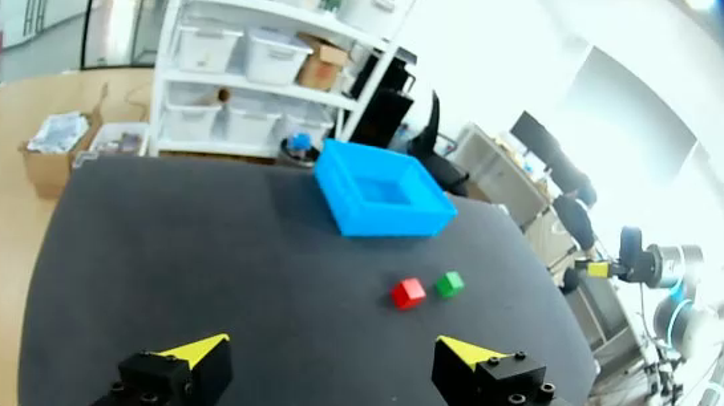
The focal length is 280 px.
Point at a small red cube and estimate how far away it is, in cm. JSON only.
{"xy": [407, 293], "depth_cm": 36.0}
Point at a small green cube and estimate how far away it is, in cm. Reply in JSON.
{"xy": [448, 284], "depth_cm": 41.7}
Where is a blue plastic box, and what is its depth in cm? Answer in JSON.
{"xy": [380, 194], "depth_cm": 55.2}
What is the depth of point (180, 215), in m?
0.321
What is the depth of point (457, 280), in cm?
42.3
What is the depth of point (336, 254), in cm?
39.4
